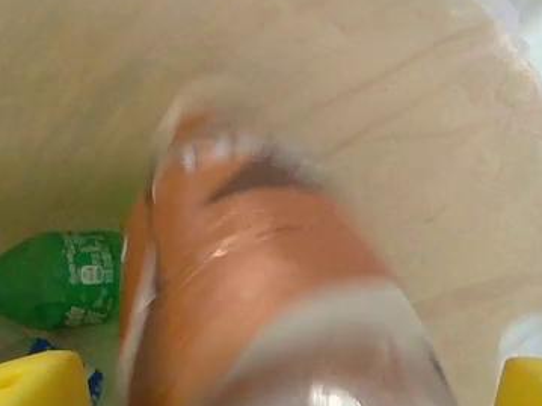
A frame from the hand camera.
Operator: In normalised coordinates running from -1 at the right edge to +1 at the left edge, is the green bottle seen at (x=47, y=279)'s horizontal coordinate negative or positive?
Robot: positive
Operator: Which side edge, right or left, could the green bottle seen at (x=47, y=279) reach only after the longer sideways trip?
Robot: right
Operator: Measuring sideways from the bin seen at (x=455, y=113), which edge of the frame, left or right, could a ruler reach in the shortest distance?
Robot: right
Operator: If the camera turned toward the bin seen at (x=455, y=113) and badly overshot, from which edge of the view would the bin seen at (x=455, y=113) leave, right or left?
Robot: left
